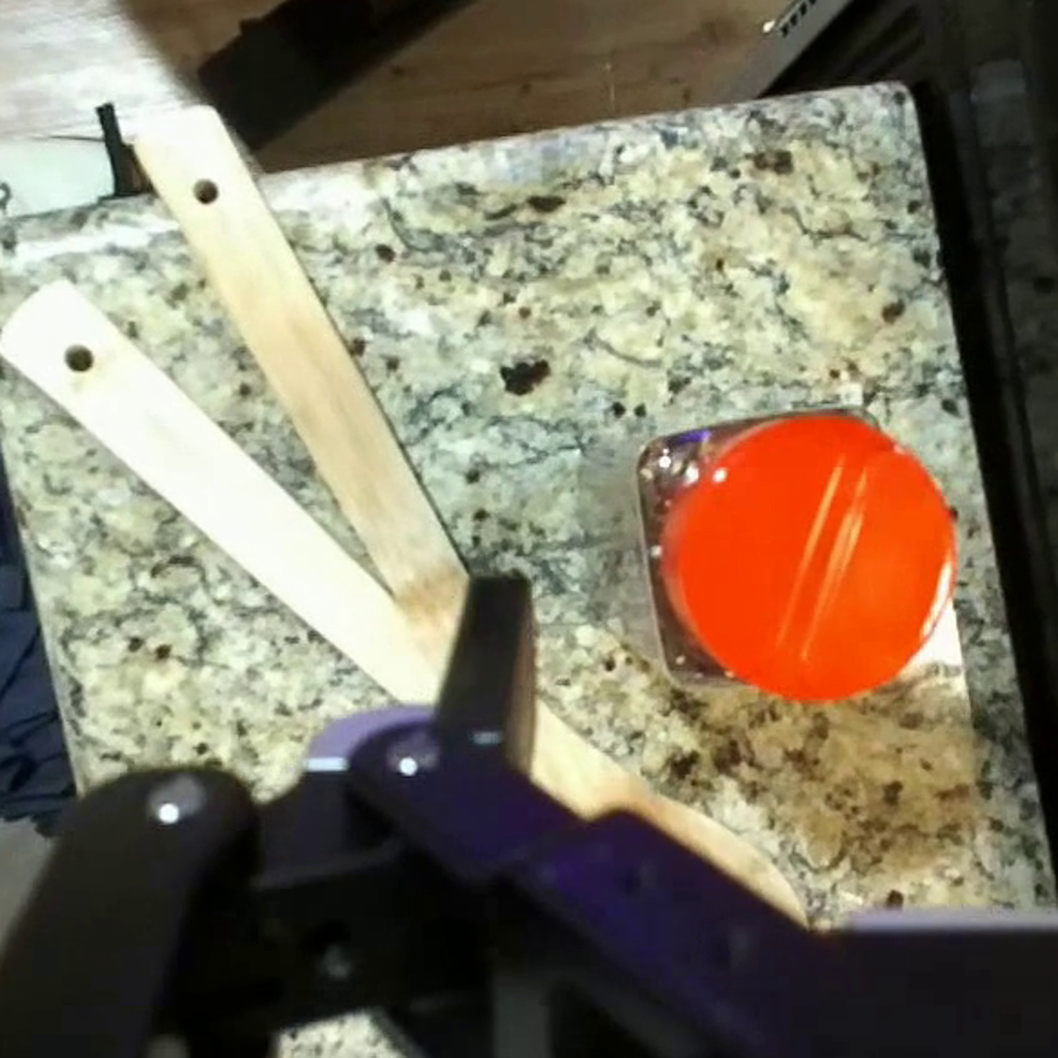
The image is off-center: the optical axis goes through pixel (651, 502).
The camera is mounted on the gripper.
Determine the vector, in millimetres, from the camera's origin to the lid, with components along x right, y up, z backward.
(30, -11, -254)

